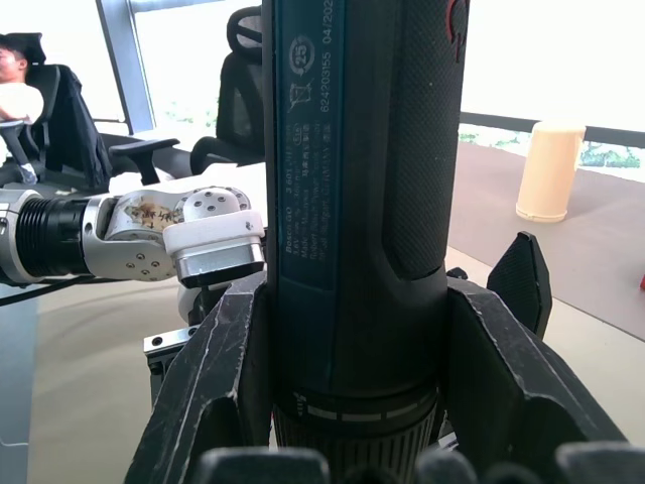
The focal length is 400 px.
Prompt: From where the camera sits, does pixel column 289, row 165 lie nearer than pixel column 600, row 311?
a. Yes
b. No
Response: a

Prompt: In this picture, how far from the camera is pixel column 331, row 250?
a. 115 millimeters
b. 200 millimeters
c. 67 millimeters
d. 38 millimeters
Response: c

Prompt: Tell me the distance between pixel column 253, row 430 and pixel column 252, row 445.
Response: 2 millimeters.

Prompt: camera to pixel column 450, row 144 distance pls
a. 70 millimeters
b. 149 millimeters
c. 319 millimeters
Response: a

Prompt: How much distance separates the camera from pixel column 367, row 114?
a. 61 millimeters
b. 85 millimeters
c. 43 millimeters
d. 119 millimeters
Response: a

